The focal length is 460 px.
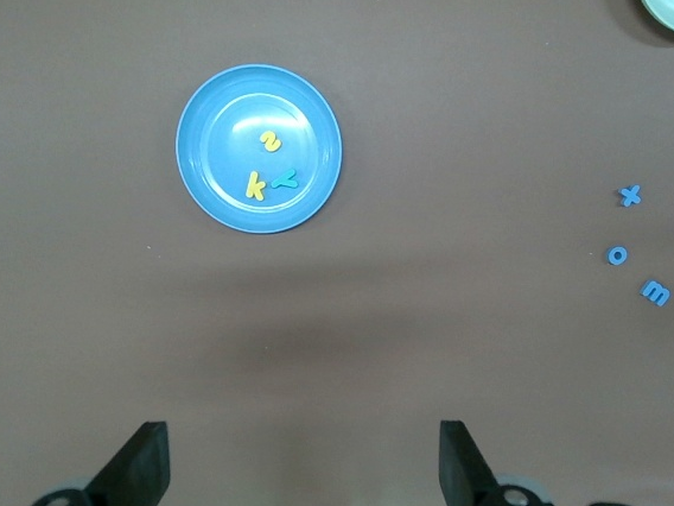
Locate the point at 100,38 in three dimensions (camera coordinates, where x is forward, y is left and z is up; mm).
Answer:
(539, 279, 253)

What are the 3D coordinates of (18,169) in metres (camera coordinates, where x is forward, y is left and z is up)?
(0.561, 0.393, 0.103)

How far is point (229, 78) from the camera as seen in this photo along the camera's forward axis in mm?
540

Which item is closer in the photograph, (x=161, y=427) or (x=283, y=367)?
(x=161, y=427)

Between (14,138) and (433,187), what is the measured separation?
1.708 ft

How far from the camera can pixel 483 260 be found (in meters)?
0.613

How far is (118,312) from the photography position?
0.601 metres

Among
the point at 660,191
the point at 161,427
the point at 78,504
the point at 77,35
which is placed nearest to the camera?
the point at 78,504

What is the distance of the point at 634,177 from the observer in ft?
1.977

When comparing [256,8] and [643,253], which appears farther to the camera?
[643,253]

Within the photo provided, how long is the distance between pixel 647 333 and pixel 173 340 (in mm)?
658

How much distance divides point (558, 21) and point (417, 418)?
54.8 cm

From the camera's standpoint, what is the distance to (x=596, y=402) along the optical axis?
2.168ft

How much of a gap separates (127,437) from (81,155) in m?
0.386

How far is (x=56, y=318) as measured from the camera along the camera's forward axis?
59.9 centimetres

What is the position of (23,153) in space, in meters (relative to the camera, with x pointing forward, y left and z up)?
(0.558, 0.385, 0.121)

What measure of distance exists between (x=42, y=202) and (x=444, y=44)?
535mm

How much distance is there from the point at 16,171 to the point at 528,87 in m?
0.645

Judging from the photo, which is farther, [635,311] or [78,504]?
[635,311]

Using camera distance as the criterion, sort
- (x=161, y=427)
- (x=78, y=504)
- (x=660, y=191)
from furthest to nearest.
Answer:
(x=660, y=191) → (x=161, y=427) → (x=78, y=504)

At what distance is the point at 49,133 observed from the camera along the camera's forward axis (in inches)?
21.86

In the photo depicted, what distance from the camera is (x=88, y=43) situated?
1.767 ft

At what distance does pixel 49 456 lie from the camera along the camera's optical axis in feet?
2.081
